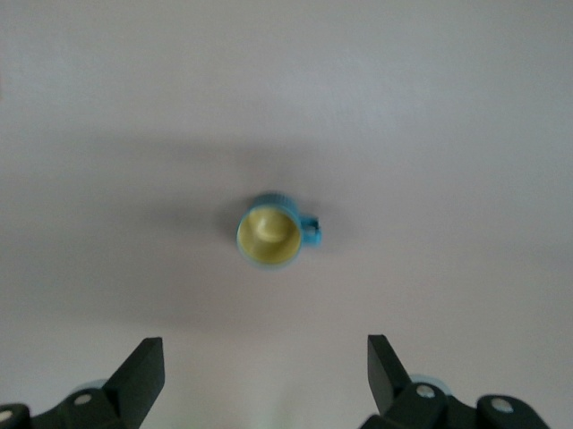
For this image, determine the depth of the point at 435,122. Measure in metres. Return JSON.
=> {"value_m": 0.475}
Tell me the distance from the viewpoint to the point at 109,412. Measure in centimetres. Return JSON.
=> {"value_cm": 9.8}
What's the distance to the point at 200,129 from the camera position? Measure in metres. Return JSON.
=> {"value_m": 0.484}
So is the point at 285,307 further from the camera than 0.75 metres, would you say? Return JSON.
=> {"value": false}
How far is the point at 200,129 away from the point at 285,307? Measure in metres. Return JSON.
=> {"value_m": 0.298}
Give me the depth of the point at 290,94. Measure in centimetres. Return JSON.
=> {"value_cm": 47.0}
